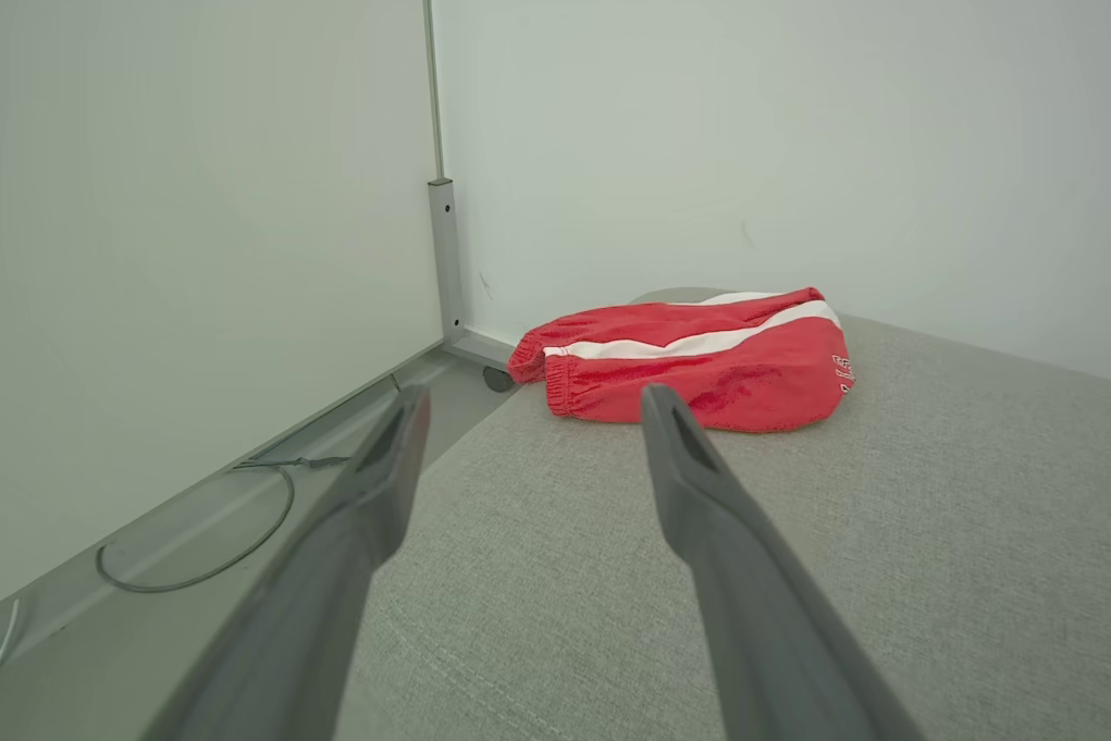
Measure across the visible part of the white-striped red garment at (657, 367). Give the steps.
True size ≈ 24.6 cm
Opposite edges: (513, 376), (847, 356)
Size in the image = sqrt((847 - 513)^2 + (376 - 356)^2) = 335 px
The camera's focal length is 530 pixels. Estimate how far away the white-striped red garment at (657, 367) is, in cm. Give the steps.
Distance = focal length * true size / size in the image = 530 * 24.6 / 335 = 38.9 cm
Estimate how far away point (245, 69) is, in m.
0.607
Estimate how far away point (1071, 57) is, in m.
0.458
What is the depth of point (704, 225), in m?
0.714
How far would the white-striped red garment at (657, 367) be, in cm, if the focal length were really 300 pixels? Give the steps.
Distance = focal length * true size / size in the image = 300 * 24.6 / 335 = 22.0 cm
